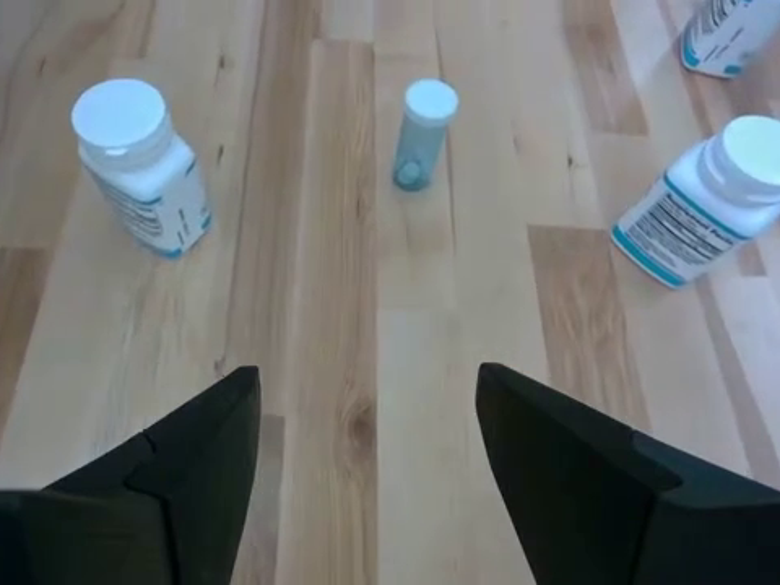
1. Pulling the white bottle at (717, 197) toward the side edge of the photo it's farthest from: right or left?
Left.
2. Turn this photo upside down. Is the small bottle at (433, 99) then to the right or left of the gripper?
Left.
